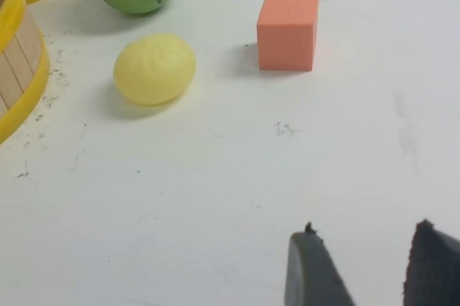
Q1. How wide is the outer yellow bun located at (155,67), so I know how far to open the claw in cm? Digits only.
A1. 5.2

